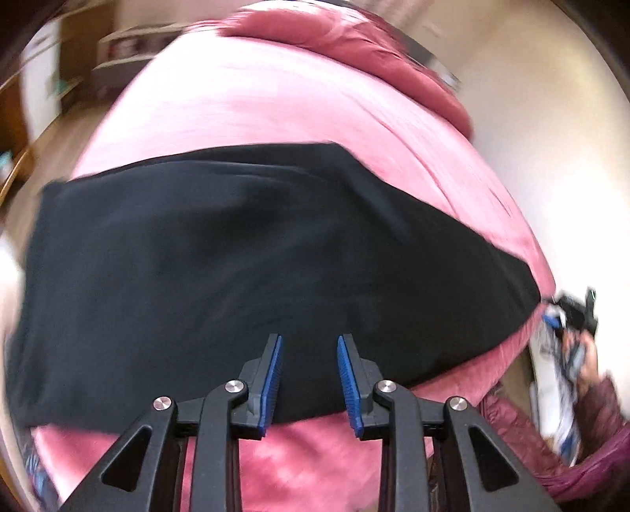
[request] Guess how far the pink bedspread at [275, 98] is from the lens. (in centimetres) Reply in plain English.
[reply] Roughly 30.0 cm from the viewpoint.
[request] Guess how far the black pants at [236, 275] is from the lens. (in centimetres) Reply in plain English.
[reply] Roughly 14.8 cm from the viewpoint.
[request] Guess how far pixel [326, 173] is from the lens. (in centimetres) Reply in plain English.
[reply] Roughly 23.2 cm from the viewpoint.
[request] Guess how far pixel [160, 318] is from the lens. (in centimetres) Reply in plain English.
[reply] Roughly 11.8 cm from the viewpoint.
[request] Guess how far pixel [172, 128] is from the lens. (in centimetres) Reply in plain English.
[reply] Roughly 20.3 cm from the viewpoint.
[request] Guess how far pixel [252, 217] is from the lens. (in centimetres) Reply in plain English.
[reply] Roughly 17.3 cm from the viewpoint.
